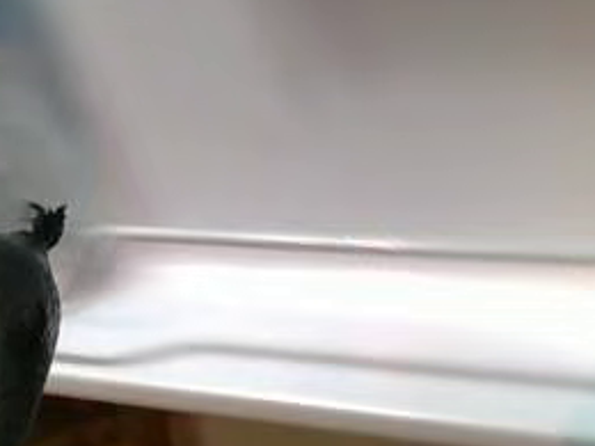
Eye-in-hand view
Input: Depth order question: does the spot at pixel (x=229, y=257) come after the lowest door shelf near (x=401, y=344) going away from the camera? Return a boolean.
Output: True
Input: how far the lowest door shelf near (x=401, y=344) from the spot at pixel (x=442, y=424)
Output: 3.4 centimeters
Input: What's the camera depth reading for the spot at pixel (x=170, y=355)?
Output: 29.8 centimeters
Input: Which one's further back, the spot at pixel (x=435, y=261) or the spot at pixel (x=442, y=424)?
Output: The spot at pixel (x=435, y=261)
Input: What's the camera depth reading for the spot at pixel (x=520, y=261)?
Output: 29.4 centimeters
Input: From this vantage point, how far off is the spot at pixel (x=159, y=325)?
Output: 31.0 centimeters
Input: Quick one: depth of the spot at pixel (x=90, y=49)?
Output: 30.7 centimeters
